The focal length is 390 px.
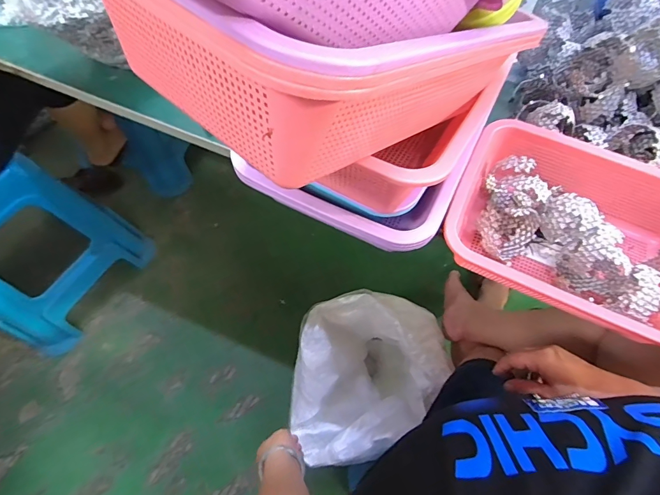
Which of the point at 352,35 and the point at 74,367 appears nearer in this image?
the point at 352,35

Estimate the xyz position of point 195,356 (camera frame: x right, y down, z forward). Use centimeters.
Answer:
(-37.1, 30.4, 109.0)

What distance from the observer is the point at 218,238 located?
1.228 meters

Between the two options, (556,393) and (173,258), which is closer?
(556,393)

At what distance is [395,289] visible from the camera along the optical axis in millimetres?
1096

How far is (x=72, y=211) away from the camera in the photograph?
0.957m

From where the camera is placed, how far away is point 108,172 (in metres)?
1.321

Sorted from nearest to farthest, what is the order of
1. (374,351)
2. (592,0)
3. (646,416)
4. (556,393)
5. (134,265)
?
(646,416)
(556,393)
(592,0)
(374,351)
(134,265)

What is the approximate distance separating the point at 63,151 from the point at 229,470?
1080 mm

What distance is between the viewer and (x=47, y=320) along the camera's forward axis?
998 mm

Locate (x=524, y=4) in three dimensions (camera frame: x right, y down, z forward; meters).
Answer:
(0.323, -0.401, 0.627)

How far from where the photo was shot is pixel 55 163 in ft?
4.166

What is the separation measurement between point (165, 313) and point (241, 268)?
0.247m

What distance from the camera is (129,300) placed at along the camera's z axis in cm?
115.2

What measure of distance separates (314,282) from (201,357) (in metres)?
0.380

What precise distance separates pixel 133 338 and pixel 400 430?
79.0cm

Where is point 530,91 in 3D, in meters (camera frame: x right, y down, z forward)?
(0.280, -0.217, 0.527)

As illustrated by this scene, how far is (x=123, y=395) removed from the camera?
3.412 ft

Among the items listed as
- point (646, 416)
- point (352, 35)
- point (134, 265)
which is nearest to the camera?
point (352, 35)

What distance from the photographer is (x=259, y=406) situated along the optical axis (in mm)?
1053

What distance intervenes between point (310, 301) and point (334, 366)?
0.399m

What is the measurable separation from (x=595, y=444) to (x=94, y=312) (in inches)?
48.59

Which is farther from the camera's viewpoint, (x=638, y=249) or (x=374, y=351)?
(x=374, y=351)
